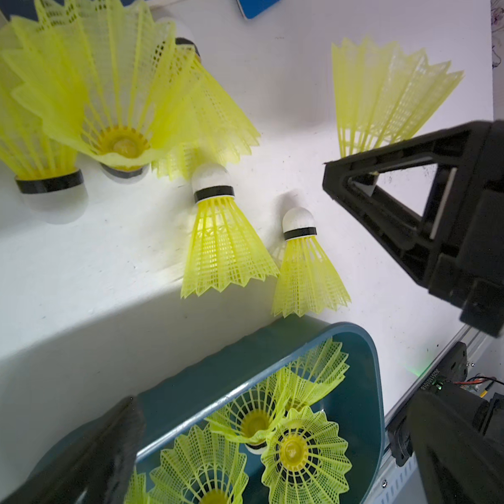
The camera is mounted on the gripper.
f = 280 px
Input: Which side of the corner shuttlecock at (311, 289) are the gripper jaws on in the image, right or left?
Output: left
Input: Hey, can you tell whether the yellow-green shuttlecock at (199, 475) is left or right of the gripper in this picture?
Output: left
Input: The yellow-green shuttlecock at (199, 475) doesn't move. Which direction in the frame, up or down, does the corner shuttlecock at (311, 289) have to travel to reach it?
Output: down
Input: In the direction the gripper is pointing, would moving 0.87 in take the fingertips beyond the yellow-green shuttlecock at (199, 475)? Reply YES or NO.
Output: NO.
